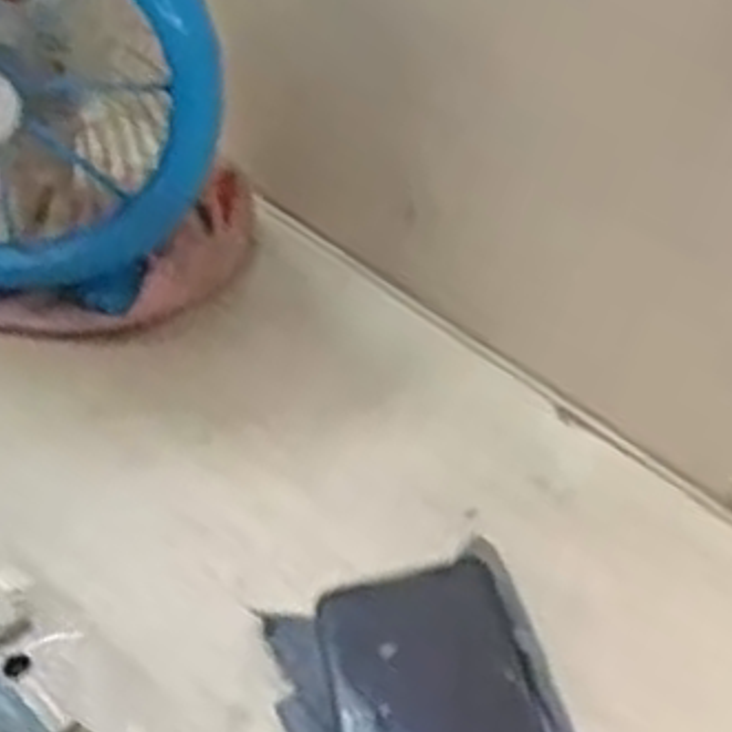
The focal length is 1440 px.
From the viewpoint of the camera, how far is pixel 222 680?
1.960ft

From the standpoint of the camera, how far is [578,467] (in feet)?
2.28

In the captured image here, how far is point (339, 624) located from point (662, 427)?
18.4 cm

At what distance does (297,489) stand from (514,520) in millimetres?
103

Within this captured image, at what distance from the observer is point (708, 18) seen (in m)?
0.56

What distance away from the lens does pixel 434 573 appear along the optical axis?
62.9 cm

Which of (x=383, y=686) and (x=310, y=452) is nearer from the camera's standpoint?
(x=383, y=686)

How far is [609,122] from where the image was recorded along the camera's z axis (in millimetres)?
633

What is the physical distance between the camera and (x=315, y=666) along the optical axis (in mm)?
605

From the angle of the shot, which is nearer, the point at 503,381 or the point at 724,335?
the point at 724,335

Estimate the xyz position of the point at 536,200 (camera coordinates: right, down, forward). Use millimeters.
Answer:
(81, -79, 692)

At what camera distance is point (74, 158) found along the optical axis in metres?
0.82

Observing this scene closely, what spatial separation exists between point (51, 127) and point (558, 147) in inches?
11.54

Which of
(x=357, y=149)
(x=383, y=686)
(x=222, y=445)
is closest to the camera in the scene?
(x=383, y=686)

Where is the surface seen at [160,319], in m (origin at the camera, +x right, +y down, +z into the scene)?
(-0.111, -0.025, 0.772)

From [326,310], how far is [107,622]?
0.22 m

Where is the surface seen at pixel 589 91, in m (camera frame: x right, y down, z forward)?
(0.097, -0.119, 0.630)

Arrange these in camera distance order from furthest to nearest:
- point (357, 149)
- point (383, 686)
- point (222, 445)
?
point (357, 149), point (222, 445), point (383, 686)

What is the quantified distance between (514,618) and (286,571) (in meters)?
0.10

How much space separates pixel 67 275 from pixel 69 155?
75 mm

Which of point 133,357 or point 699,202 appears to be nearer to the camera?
point 699,202

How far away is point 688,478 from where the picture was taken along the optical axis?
0.68 metres

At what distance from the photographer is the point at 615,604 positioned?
0.68m
